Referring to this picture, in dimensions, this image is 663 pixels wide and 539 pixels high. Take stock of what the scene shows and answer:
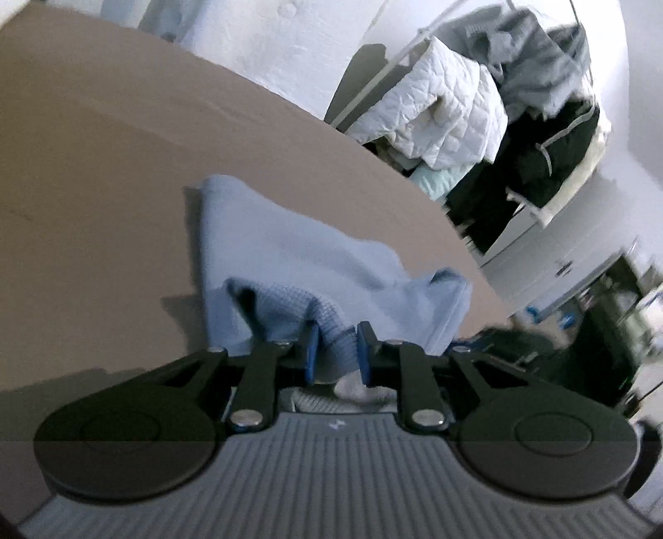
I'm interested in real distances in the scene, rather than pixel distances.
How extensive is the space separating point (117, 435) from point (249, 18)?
2.302 feet

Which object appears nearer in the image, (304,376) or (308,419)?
(308,419)

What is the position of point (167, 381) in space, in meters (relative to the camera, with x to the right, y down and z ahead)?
(-0.049, 0.032, 0.075)

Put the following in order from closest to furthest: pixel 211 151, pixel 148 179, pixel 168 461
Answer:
pixel 168 461, pixel 148 179, pixel 211 151

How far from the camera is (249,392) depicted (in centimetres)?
7.3

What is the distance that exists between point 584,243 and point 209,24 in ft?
11.750

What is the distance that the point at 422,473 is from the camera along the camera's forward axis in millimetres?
46

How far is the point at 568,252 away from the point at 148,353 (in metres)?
3.601

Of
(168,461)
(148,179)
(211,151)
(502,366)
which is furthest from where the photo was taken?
(211,151)

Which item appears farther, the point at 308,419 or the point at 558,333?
the point at 558,333

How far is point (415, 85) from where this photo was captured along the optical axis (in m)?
0.836

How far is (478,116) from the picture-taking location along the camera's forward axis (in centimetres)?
100.9

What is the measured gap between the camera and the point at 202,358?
0.089m

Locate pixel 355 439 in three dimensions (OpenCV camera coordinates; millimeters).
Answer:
(4, 35, 57)

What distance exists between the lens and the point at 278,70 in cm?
58.8

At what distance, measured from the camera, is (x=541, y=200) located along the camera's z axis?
53.51 inches

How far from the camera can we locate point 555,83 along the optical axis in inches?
37.54

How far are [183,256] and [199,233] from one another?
0.090 feet

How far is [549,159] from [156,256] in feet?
5.434

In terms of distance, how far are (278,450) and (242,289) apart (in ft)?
0.360

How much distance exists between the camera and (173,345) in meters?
0.145

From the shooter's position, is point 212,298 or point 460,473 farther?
point 212,298

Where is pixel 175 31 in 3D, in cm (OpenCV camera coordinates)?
(-30.2, -45.3, 38.8)
